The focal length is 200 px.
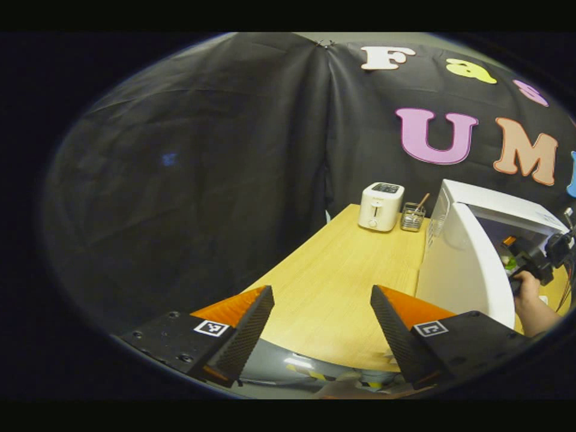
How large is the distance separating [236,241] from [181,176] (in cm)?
29.2

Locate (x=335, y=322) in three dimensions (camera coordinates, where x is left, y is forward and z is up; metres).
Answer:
(-0.081, 0.310, -0.235)

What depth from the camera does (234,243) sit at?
603 mm

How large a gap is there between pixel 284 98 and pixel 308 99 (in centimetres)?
13.4

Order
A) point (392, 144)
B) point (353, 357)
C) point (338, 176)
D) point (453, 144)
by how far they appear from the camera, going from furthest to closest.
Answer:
point (338, 176), point (392, 144), point (453, 144), point (353, 357)

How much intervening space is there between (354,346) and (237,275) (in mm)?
491

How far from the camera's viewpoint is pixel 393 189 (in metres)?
0.60

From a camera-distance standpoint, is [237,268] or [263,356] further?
[237,268]

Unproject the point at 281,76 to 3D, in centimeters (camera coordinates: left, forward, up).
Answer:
(5.4, 49.2, 53.8)

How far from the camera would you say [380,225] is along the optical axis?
57.3 cm

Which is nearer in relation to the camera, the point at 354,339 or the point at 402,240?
the point at 354,339

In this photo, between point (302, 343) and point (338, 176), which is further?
point (338, 176)

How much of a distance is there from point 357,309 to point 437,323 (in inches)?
12.72

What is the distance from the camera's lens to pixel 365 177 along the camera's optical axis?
2.493 ft

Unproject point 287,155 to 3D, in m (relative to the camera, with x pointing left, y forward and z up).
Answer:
(0.008, 0.653, 0.245)

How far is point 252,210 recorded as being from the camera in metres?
0.62

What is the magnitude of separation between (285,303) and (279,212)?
0.41 m

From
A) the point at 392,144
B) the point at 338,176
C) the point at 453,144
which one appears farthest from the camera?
the point at 338,176

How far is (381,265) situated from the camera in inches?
17.78

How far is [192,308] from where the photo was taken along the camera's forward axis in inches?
20.18

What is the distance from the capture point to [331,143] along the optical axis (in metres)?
0.78

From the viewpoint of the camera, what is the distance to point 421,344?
50 millimetres

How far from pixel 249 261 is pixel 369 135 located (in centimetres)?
73.3
